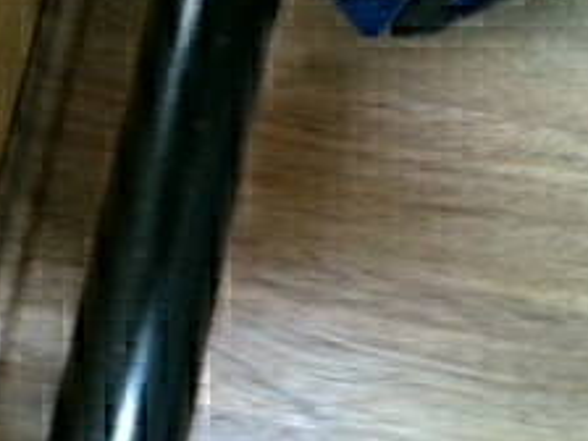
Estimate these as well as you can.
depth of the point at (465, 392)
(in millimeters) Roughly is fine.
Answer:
195 mm.
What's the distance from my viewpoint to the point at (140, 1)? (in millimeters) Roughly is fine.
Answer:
209 mm.
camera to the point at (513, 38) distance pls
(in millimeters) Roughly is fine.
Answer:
214 mm.
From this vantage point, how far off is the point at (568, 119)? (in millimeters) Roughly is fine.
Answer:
211 mm.
